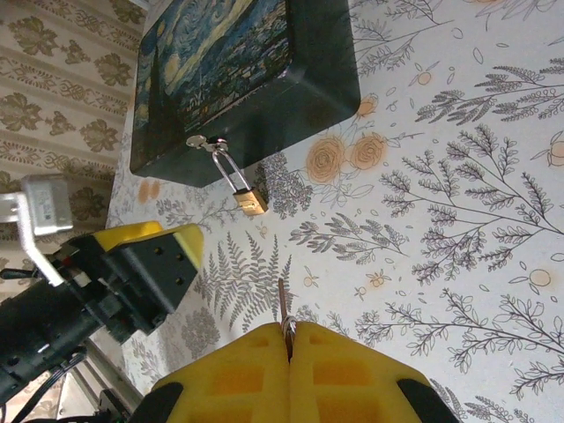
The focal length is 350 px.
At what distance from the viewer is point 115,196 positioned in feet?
2.078

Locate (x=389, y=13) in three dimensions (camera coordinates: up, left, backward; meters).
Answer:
(0.158, -0.084, -0.273)

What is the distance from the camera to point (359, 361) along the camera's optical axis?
7.0 cm

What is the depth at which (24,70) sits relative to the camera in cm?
60.9

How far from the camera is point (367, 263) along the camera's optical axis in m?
0.252

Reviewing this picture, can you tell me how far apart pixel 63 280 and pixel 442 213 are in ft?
0.856

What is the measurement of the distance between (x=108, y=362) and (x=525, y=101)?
62.3cm

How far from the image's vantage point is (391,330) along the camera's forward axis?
232mm

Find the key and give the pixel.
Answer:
(283, 306)

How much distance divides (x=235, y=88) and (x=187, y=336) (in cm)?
28.9

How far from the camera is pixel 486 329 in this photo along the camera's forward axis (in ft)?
0.635

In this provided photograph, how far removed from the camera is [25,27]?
0.606 metres

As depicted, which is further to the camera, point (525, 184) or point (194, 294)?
point (194, 294)

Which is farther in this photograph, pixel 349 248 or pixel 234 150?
pixel 234 150

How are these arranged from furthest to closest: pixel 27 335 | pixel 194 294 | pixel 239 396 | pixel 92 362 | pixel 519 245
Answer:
pixel 92 362
pixel 194 294
pixel 27 335
pixel 519 245
pixel 239 396

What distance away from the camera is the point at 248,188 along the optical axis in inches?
12.65

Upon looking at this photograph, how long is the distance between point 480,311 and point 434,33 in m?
0.191

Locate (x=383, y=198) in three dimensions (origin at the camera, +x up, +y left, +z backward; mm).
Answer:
(9, -73, -252)
